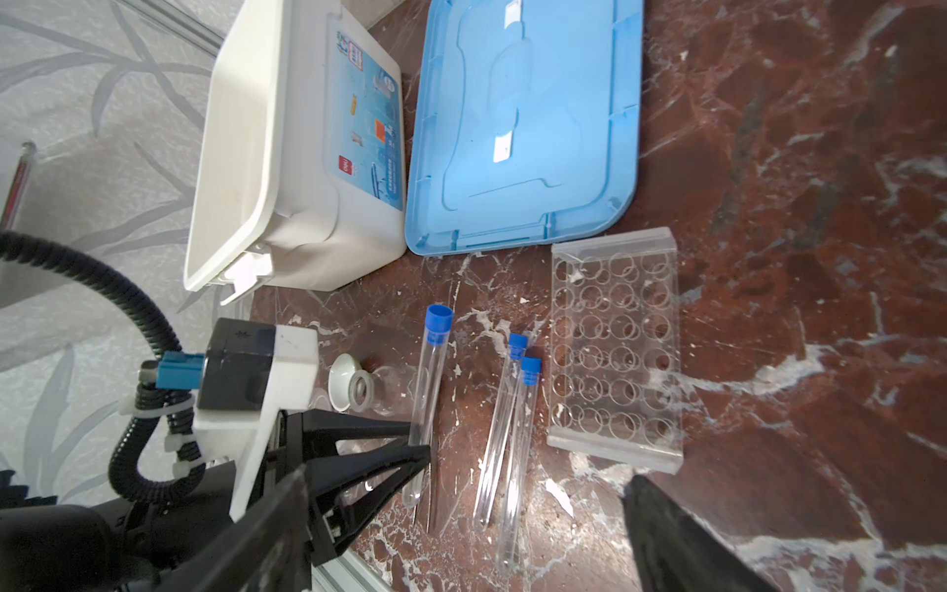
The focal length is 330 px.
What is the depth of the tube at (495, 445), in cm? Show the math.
Real size ≈ 16.2 cm
Edge pixels: (478, 527), (519, 334)
Apparent size = √((519 − 478)² + (527 − 334)²) = 197 px
Depth = focal length × real size / apparent size = 330 × 16.2 / 197 = 27.1 cm
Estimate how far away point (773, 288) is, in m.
0.193
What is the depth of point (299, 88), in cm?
30.9
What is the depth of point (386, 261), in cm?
40.9
